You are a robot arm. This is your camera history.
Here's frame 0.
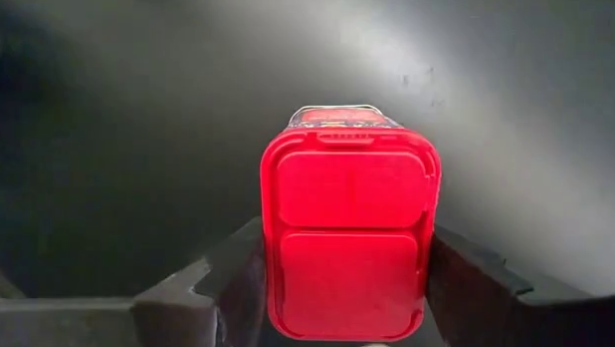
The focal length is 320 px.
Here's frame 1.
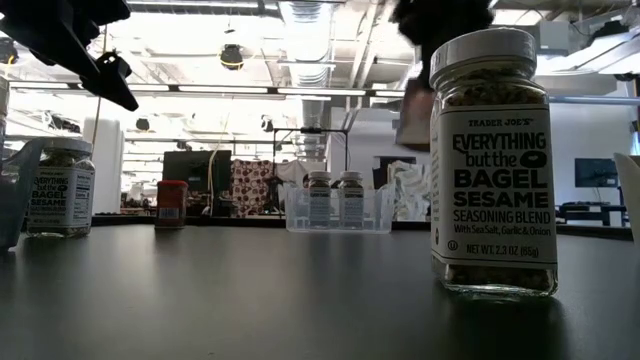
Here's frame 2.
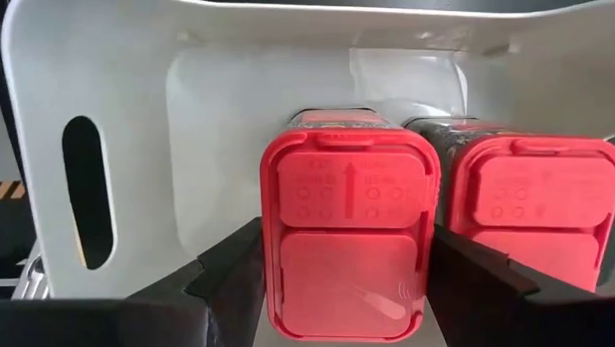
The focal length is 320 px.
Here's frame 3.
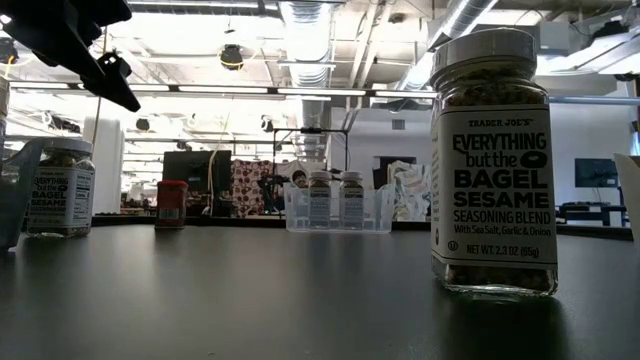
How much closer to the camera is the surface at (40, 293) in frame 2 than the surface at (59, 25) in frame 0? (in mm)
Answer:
128 mm
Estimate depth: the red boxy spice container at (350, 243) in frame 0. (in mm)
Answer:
87 mm
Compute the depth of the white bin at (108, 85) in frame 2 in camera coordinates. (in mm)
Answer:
125 mm
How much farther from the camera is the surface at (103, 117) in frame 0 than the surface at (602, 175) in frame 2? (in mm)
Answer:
221 mm
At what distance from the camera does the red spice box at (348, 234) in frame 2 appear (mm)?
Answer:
87 mm
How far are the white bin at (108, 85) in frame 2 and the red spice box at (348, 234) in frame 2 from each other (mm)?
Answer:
109 mm
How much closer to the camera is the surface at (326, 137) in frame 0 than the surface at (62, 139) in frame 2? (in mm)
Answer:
24 mm
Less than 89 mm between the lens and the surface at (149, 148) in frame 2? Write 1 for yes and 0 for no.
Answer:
0
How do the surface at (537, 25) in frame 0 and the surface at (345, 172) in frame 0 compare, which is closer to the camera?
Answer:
The surface at (345, 172) in frame 0
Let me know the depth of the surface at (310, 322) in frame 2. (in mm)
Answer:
94 mm
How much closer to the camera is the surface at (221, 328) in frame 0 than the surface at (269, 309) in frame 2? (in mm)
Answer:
30 mm
